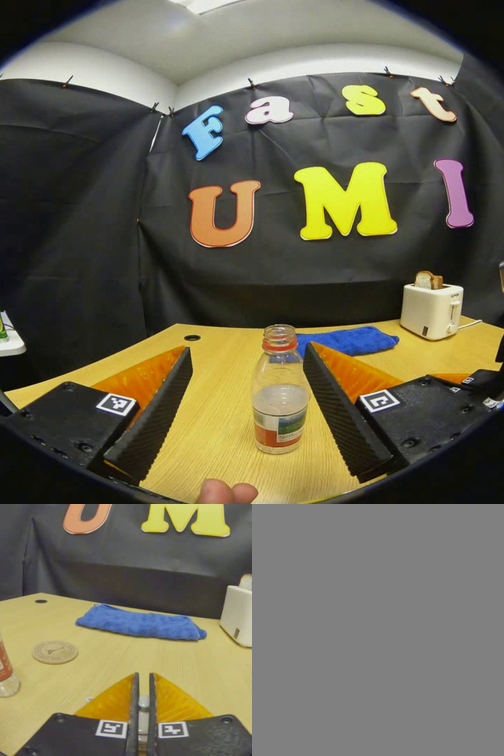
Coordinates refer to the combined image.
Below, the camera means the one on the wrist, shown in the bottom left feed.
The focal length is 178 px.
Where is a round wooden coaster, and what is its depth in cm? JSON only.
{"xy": [54, 652], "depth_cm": 29.3}
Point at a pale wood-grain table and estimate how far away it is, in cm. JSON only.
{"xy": [233, 682], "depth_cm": 26.4}
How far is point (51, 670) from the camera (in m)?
0.241
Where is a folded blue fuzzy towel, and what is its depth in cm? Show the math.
Position in the image: (140, 623)
Endpoints: (84, 614), (205, 633)
Apparent size = sqrt((205 - 84)^2 + (633 - 614)^2) = 122 px
Physical size ≈ 34.9 cm
Distance from the camera = focal length * physical size / apparent size = 178 * 34.9 / 122 = 50.9 cm
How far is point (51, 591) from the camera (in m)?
1.021
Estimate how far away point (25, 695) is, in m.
0.169
